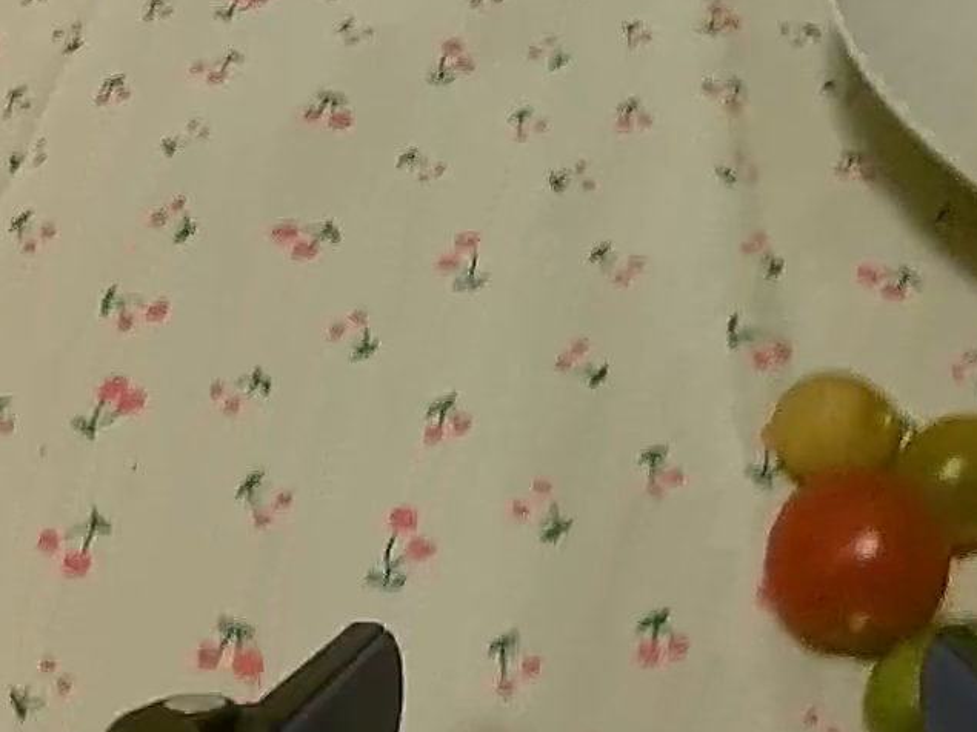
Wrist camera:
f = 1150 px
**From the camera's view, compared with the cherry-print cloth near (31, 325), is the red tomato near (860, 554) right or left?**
right

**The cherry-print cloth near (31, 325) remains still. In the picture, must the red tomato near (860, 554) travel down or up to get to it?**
up

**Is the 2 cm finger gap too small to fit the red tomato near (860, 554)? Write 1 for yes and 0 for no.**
1

